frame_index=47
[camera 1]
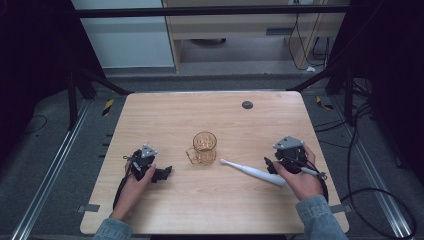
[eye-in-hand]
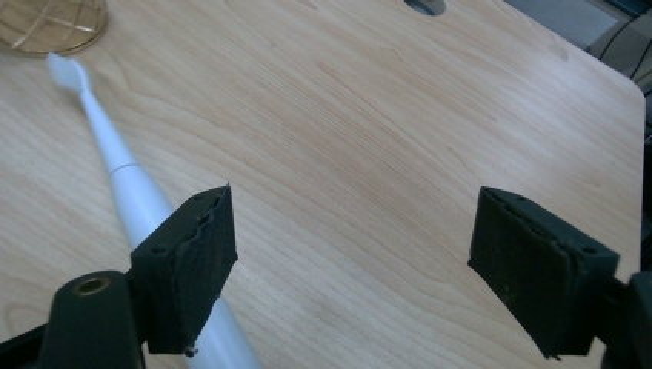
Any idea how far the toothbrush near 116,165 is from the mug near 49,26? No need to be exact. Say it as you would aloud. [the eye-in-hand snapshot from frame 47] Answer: eleven centimetres
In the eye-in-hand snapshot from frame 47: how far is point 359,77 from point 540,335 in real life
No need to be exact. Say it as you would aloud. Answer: twenty-two centimetres
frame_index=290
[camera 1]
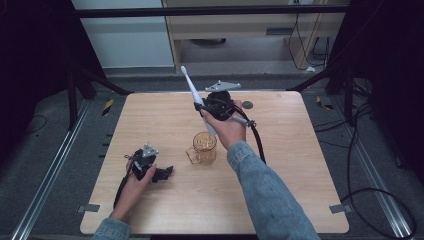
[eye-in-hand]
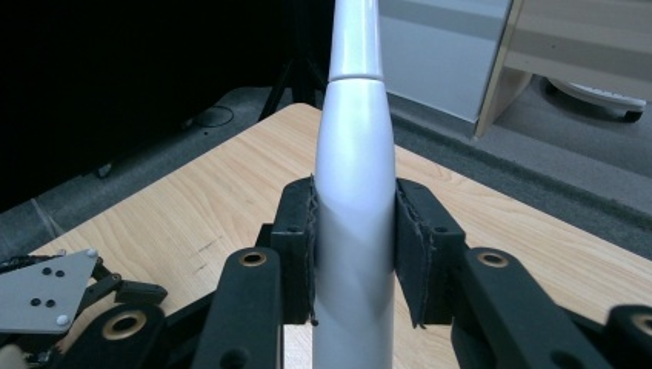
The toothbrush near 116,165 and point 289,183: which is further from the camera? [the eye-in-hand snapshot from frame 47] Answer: point 289,183
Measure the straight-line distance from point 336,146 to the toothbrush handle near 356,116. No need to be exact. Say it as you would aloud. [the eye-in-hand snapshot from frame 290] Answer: one centimetre
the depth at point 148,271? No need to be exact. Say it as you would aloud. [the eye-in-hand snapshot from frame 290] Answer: thirty-four centimetres
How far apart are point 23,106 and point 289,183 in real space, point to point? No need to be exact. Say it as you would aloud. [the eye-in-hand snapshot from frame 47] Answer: fifteen centimetres
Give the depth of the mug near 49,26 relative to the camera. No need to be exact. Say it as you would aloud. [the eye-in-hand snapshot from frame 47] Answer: twenty centimetres
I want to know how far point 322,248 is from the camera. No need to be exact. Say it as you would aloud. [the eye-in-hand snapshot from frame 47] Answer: nineteen centimetres
